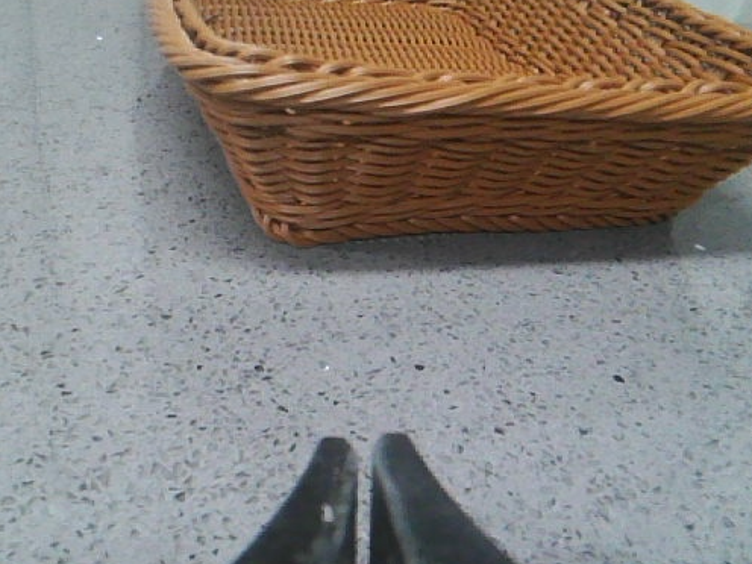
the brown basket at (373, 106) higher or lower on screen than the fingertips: higher
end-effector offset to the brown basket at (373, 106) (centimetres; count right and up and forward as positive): [+0, +5, +11]
